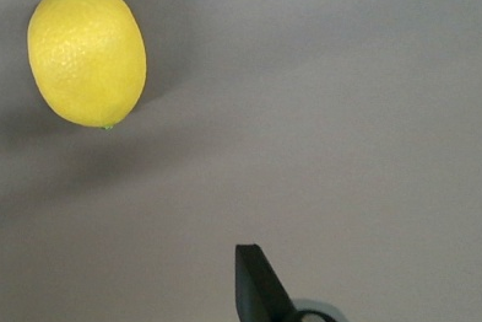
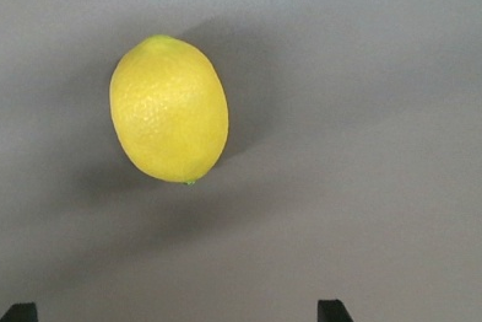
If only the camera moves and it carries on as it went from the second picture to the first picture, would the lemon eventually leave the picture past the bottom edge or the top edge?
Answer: the top edge
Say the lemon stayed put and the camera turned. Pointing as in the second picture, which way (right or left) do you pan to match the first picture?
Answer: right
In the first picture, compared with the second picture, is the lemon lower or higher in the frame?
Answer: higher
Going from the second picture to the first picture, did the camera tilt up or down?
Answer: down
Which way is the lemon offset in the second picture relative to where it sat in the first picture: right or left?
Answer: right
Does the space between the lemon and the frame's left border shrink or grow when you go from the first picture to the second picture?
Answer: grow
